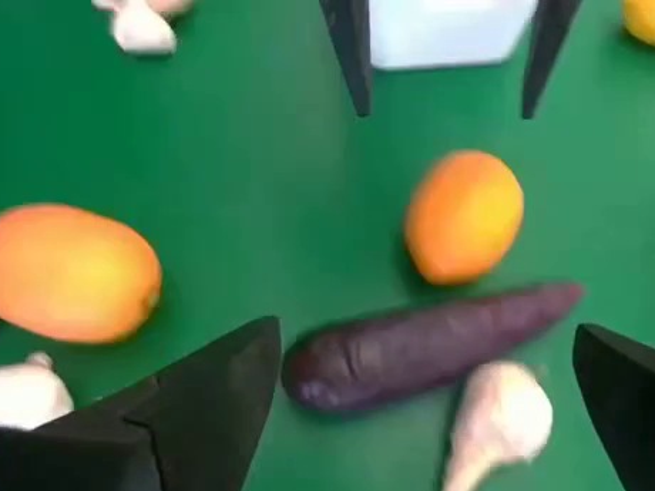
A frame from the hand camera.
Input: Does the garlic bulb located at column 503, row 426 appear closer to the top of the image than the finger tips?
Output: No.
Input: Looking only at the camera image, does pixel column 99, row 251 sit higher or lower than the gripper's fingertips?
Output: Pixel column 99, row 251 is higher in the camera image.
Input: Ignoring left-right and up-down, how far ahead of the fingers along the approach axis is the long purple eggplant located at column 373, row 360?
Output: The axial distance from the jaws to the long purple eggplant located at column 373, row 360 is 7.0 centimetres.
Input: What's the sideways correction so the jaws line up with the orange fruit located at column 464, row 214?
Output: The TCP must translate sideways to align with the orange fruit located at column 464, row 214, by 2.6 centimetres to the right.
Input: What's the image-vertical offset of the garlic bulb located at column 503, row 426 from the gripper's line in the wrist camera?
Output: From the hand camera's perspective, the garlic bulb located at column 503, row 426 is offset from the gripper centerline by 7.8 centimetres down.
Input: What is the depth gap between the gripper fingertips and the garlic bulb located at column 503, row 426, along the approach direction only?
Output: The fingertips would draw level with the garlic bulb located at column 503, row 426 after a forward move of 6.0 centimetres.
